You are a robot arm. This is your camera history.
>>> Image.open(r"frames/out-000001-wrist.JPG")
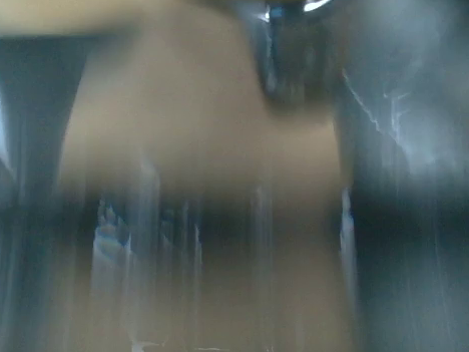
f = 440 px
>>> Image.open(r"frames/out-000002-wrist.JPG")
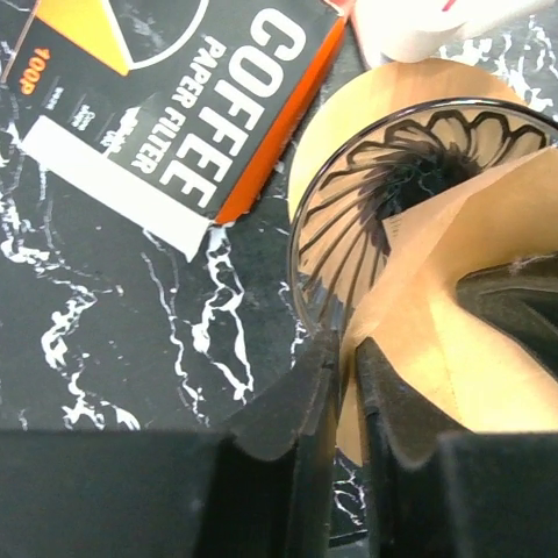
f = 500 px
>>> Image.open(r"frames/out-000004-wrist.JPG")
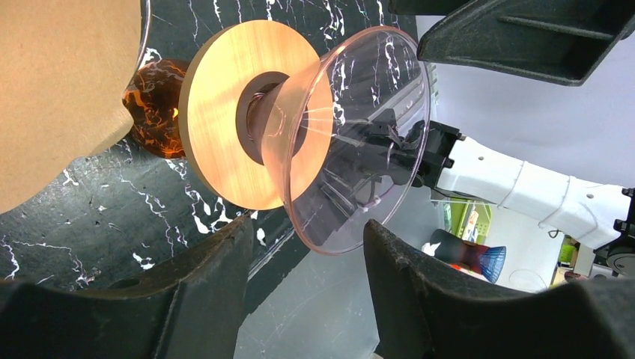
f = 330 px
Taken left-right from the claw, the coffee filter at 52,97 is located 72 millimetres to the left.
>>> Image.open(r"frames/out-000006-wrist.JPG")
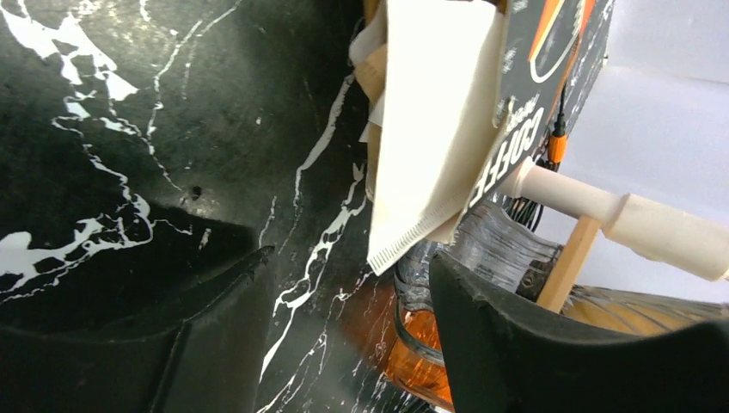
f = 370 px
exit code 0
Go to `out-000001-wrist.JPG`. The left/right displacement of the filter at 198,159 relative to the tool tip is 9 millimetres to the left.
